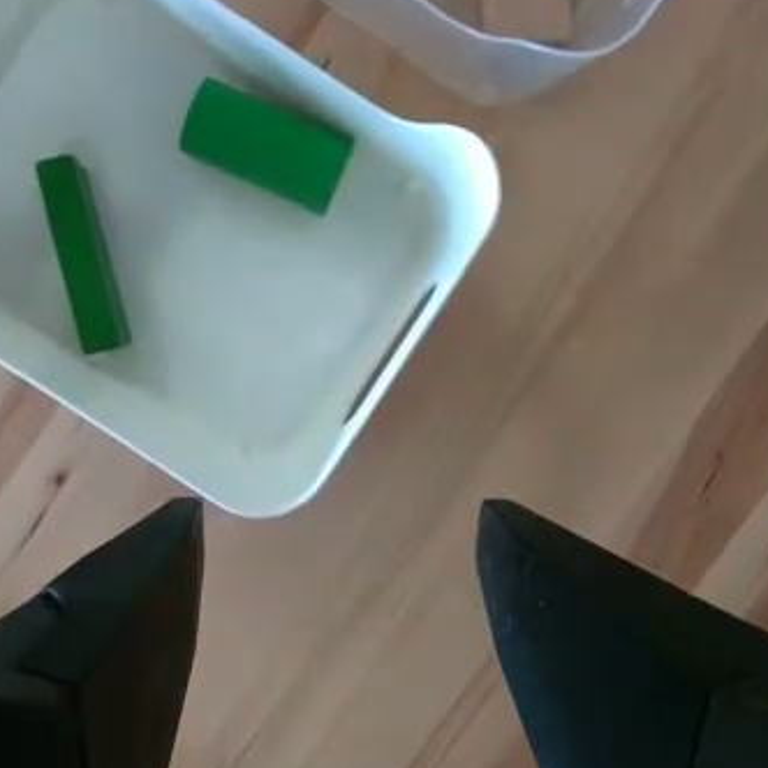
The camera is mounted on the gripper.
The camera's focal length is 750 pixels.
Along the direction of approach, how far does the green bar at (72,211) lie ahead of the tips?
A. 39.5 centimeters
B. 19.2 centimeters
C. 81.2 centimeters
B. 19.2 centimeters
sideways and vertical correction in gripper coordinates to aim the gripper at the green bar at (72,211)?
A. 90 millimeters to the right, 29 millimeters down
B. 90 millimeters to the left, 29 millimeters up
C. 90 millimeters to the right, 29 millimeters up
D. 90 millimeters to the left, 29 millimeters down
B. 90 millimeters to the left, 29 millimeters up
